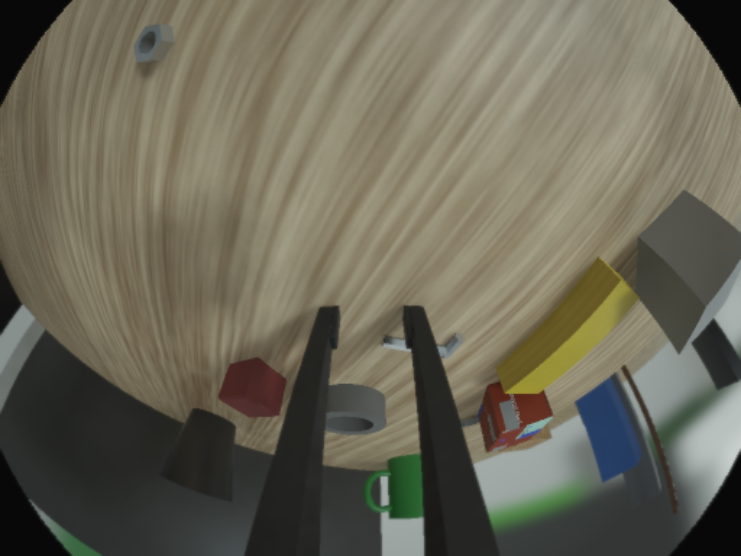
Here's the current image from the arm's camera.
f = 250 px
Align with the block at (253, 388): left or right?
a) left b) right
a
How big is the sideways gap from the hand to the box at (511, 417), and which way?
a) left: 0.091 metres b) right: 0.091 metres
b
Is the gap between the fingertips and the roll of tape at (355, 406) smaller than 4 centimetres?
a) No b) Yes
a
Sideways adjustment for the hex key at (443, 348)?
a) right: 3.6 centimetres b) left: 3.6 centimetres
a
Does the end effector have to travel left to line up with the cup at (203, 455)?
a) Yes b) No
a
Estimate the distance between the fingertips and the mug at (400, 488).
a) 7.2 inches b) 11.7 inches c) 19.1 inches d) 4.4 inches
b
